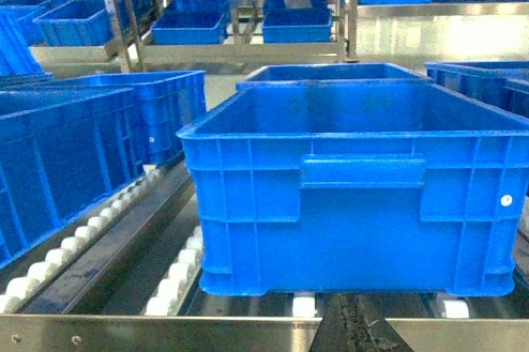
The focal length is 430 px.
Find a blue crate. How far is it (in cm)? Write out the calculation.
Pixel: (363, 184)
Edges: (196, 188), (526, 188)
Size in pixels = 526 - 196 = 330 px
True size ≈ 29.3 cm
Depth = focal length × true size / size in pixels = 430 × 29.3 / 330 = 38.2 cm
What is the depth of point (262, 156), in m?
0.366
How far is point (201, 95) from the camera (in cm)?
112.5
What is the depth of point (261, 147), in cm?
36.3
